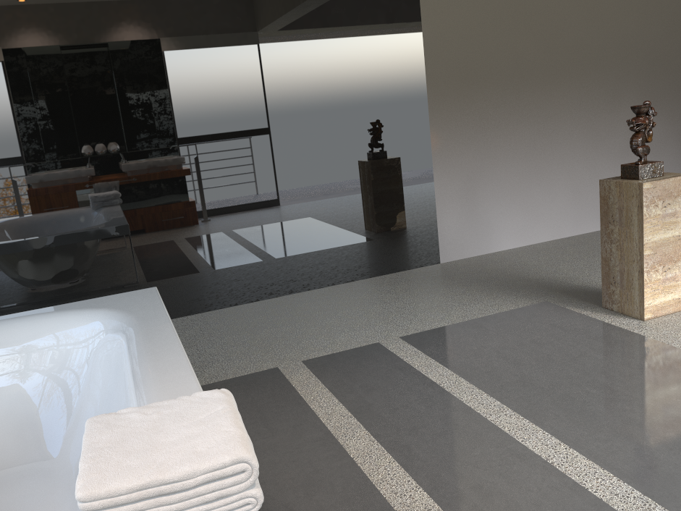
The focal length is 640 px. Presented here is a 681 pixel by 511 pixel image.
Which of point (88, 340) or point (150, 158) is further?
point (150, 158)

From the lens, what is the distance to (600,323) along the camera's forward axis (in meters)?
3.25

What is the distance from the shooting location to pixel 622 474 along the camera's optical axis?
78.6 inches

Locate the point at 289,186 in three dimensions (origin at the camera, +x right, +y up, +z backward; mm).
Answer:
(-344, 462, -4285)

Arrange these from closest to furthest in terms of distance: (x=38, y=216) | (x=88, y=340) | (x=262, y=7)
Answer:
(x=88, y=340), (x=38, y=216), (x=262, y=7)

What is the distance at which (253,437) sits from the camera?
248cm

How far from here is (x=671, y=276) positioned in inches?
127

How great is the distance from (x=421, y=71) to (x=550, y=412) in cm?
280

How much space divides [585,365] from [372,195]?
6.93 ft

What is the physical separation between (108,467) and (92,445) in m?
0.10

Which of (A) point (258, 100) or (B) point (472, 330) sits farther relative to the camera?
(A) point (258, 100)

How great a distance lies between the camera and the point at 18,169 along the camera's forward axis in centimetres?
369

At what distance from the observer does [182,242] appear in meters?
4.10

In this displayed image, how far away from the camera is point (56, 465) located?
2377 millimetres

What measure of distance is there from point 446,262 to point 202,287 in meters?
1.82

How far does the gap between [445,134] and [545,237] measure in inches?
48.3

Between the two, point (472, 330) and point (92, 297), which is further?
point (92, 297)

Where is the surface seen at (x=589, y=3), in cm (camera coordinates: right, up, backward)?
(190, 193, -490)

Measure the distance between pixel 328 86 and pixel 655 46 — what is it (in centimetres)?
284

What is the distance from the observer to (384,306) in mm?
3923

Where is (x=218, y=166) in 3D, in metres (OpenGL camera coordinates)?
(-0.78, 0.57, -4.09)

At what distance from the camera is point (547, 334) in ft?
10.5

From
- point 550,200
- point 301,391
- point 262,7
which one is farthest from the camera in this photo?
point 550,200
